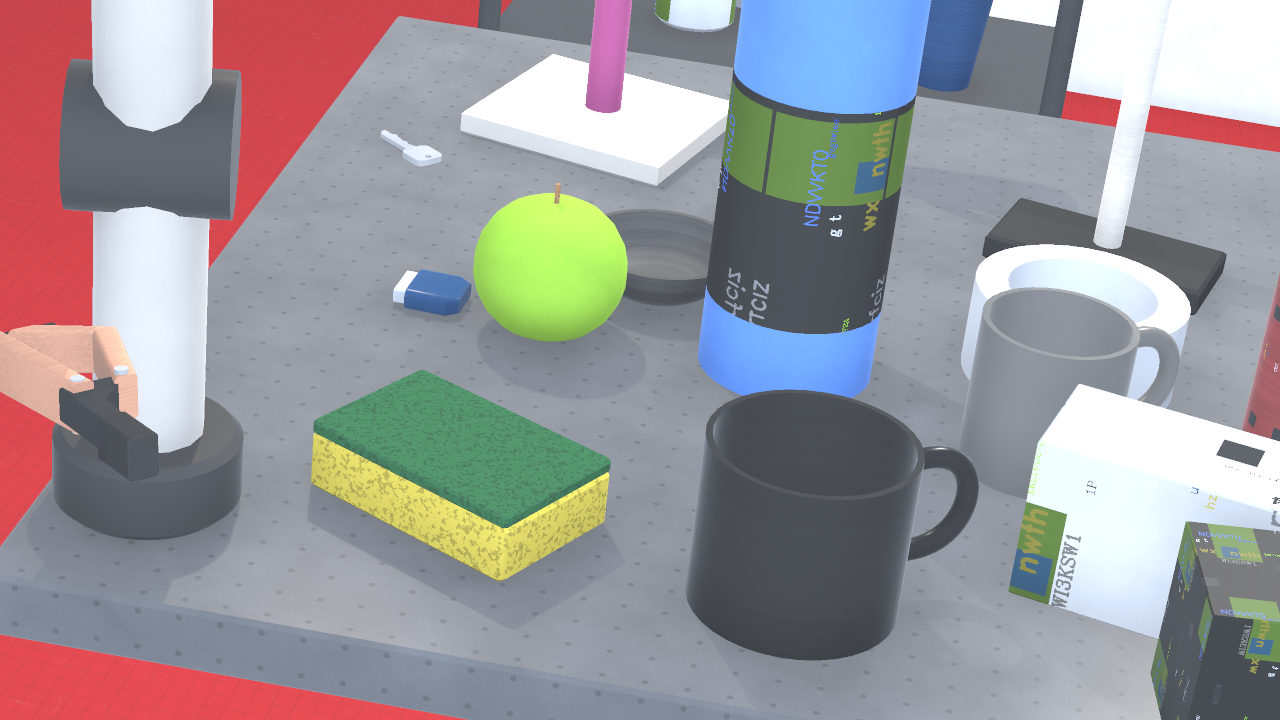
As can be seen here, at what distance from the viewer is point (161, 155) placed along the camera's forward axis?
102.3 cm

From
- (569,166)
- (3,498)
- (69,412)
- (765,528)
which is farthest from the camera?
(3,498)

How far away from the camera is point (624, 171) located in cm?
148.4

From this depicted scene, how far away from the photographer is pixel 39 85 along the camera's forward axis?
3455 mm

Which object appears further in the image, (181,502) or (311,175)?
(311,175)

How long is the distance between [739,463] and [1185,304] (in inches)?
12.01

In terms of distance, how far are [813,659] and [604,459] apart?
13.5 centimetres

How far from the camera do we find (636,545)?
1134 mm

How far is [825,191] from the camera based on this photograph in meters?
1.210

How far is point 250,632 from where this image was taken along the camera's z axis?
105.4cm

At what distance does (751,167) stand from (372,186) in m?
0.301

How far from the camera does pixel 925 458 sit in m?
1.092

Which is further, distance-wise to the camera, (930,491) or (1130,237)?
(1130,237)

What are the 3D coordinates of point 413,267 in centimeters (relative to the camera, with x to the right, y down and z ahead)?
(-11.9, -4.9, 135.7)

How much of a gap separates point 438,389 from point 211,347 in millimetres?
145

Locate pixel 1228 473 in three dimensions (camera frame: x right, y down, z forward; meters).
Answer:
(0.248, 0.048, 1.087)

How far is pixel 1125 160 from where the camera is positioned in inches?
55.45

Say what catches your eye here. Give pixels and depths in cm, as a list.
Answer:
- bowl [664, 255]: 138.5 cm
- mug [1043, 380]: 117.7 cm
